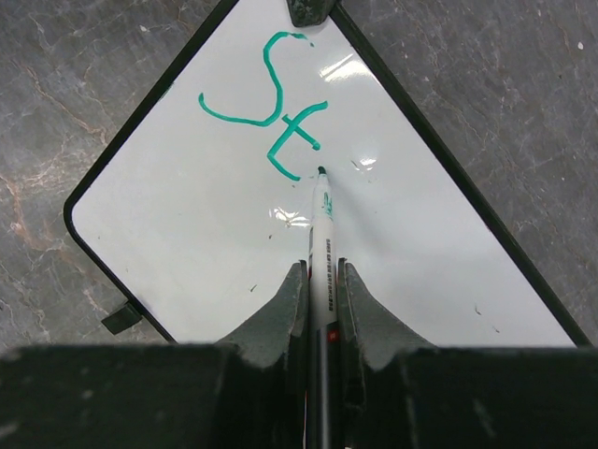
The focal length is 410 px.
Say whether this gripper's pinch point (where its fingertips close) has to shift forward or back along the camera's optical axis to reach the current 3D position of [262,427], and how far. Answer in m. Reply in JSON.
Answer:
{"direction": "back", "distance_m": 0.089}

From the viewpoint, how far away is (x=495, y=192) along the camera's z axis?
1.152 ft

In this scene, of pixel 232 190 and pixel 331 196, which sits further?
pixel 232 190

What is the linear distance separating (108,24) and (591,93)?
43.3 cm

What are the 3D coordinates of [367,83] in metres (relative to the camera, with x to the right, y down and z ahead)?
(0.028, -0.057, 0.162)

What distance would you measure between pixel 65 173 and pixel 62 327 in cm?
10.4

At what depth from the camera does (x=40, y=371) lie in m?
0.036

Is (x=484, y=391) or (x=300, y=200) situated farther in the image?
(x=300, y=200)

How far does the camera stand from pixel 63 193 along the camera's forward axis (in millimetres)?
285

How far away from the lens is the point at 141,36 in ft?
0.980

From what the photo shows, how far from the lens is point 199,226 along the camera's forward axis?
0.225 meters

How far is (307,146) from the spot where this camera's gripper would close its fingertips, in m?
0.063

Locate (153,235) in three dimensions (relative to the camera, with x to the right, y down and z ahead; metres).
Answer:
(-0.083, 0.006, 0.239)

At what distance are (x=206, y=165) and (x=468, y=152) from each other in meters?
0.243

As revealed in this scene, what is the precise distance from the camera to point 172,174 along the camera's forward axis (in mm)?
218

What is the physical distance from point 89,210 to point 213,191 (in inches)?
3.51

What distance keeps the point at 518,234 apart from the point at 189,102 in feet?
1.000

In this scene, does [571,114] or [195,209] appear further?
[571,114]

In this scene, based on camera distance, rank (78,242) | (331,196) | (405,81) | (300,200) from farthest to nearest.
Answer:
(405,81), (78,242), (300,200), (331,196)

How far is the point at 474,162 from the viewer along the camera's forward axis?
34.8 cm

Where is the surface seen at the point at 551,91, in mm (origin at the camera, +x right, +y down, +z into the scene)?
(243, -128, 368)

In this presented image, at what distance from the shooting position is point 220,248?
225 mm

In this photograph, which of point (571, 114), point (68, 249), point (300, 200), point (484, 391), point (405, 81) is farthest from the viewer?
point (571, 114)

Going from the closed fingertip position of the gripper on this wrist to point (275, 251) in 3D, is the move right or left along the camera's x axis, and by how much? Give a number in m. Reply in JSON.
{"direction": "left", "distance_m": 0.022}

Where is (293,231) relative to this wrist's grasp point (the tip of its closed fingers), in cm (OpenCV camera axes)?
(-1.2, -1.4, 5.5)

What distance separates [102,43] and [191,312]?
19.9cm

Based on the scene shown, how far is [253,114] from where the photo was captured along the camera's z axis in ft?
0.614
